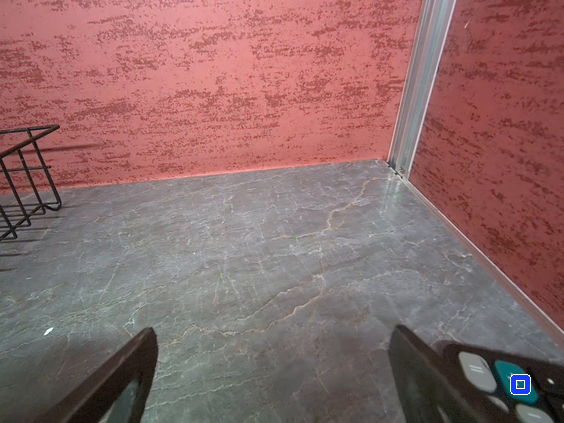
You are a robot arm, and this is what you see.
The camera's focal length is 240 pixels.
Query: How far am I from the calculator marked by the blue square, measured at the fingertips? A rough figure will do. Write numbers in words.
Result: Seven inches.
